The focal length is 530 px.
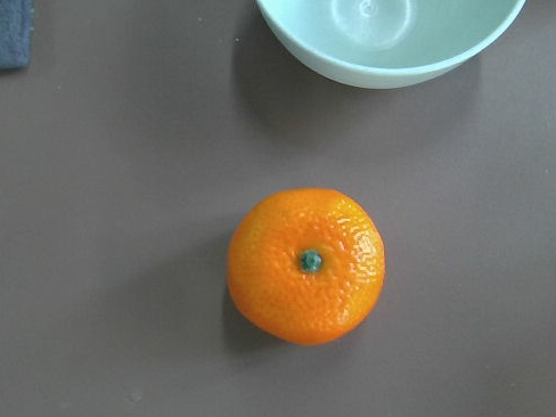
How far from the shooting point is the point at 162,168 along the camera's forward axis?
0.285 metres

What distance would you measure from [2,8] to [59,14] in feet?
0.098

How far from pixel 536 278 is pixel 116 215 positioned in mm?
220

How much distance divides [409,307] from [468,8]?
157 mm

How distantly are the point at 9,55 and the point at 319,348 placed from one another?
0.762 feet

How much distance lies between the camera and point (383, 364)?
262mm

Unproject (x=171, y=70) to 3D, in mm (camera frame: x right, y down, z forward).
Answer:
(-60, -78, 297)

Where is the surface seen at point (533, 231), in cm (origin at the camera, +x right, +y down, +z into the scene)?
(13.2, 1.2, 27.5)

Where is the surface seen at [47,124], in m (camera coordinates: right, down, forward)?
(-0.128, -0.047, 0.292)

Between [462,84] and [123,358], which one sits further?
[462,84]

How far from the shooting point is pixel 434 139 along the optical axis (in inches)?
11.25

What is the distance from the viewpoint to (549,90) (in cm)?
29.0

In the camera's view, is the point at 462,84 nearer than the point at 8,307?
No

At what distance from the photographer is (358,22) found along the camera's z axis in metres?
0.298

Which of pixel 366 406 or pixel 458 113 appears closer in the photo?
pixel 366 406

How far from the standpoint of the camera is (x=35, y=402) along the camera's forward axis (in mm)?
261

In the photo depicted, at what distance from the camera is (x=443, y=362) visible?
0.860 ft

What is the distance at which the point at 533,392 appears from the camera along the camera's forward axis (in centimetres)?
25.8

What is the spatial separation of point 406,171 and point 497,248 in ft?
0.200

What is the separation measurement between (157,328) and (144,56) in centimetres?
15.2

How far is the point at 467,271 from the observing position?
27.1 cm
